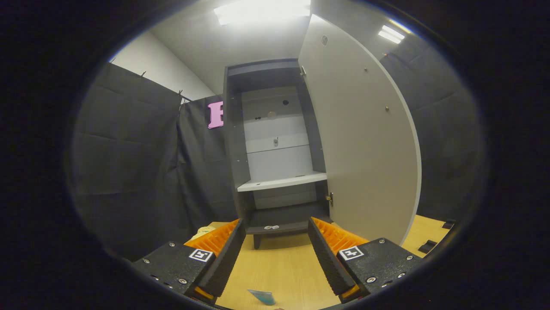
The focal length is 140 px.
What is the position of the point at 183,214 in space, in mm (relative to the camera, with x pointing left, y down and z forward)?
(718, 463, 809)

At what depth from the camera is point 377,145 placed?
21.7 cm

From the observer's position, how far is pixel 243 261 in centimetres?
38.3

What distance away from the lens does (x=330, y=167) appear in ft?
1.440

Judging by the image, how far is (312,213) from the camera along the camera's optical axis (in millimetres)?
545

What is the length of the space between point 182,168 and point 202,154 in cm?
21.2

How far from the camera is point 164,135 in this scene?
0.878 meters

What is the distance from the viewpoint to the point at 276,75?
590mm

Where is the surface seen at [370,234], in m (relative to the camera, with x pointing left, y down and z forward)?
(-0.208, 0.191, 0.226)

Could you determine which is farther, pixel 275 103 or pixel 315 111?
pixel 275 103

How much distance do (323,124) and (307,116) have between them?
24.9cm

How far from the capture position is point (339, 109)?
0.324 metres

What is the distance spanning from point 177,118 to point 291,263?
155.3 centimetres

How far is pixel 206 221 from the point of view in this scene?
0.876 meters

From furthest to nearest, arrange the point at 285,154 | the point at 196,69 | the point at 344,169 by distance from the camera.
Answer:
1. the point at 196,69
2. the point at 285,154
3. the point at 344,169

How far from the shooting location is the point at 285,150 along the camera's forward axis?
0.745m

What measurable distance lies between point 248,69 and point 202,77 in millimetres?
2462

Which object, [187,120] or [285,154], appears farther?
[187,120]

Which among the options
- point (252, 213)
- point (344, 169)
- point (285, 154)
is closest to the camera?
point (344, 169)

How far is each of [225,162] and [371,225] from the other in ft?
3.276

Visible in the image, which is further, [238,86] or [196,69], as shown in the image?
[196,69]

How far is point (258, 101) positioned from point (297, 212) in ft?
2.396

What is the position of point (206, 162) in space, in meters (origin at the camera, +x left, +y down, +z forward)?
(0.563, 0.013, 0.995)
